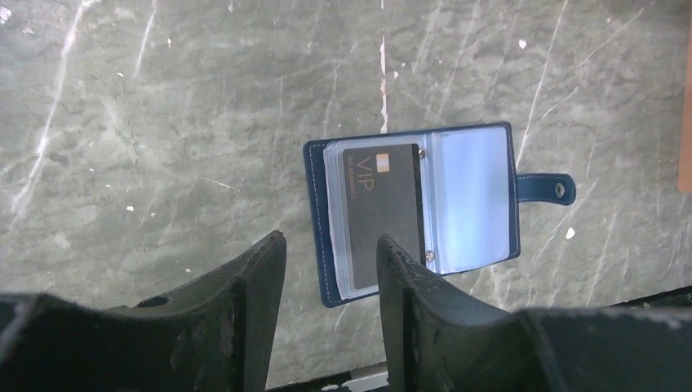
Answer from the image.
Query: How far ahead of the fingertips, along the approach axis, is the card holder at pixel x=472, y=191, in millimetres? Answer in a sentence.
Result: The axial distance from the jaws to the card holder at pixel x=472, y=191 is 77 millimetres.
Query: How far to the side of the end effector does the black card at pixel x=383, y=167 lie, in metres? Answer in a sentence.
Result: The left/right gap between the gripper fingers and the black card at pixel x=383, y=167 measures 0.029 metres to the right.
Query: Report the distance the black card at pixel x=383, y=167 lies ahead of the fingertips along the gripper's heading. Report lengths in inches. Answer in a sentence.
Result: The black card at pixel x=383, y=167 lies ahead of the gripper tips, along the gripper axis, by 2.8 inches.
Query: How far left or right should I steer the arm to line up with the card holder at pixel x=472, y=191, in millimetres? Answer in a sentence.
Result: To be in line with the card holder at pixel x=472, y=191, the fingertips should slide 93 millimetres to the right.
